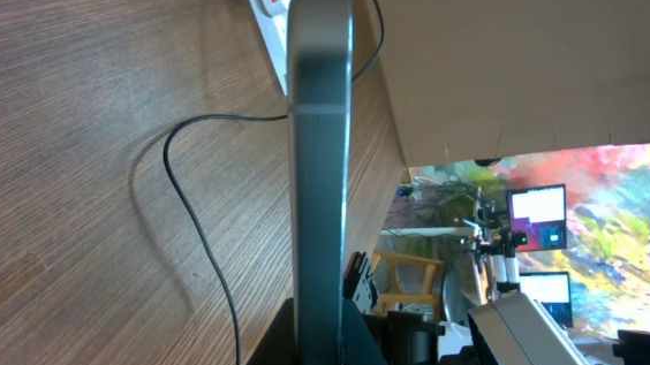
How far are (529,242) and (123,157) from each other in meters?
2.521

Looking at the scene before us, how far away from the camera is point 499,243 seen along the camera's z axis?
191.7 centimetres

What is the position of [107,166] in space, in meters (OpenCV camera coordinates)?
(-0.165, -0.012, 0.281)

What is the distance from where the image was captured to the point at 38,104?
242 millimetres

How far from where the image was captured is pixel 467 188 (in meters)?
2.402

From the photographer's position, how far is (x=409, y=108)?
0.885 metres

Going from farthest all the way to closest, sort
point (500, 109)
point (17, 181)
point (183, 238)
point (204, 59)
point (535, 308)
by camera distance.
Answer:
point (500, 109) > point (204, 59) > point (183, 238) > point (17, 181) > point (535, 308)

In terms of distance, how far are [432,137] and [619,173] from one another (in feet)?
6.465

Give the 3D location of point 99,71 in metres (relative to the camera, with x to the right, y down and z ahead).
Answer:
(-0.171, -0.084, 0.280)

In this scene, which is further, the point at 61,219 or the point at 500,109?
the point at 500,109

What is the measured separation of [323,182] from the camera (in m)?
0.057

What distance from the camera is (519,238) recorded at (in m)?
1.919

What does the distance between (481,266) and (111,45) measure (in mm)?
1999

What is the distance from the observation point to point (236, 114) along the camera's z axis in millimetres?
413

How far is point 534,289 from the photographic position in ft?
7.799

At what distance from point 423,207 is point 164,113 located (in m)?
2.269

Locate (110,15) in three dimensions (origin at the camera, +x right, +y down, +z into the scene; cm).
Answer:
(-16.9, -13.1, 29.1)

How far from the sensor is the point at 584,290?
2.578 m

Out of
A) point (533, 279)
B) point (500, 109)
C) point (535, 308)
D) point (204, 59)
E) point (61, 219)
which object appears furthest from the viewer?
point (533, 279)

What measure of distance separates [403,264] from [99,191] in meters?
1.867

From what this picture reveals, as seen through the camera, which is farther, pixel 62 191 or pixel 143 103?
pixel 143 103

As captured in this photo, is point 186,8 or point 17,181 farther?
point 186,8

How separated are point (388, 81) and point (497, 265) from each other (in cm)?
145.3
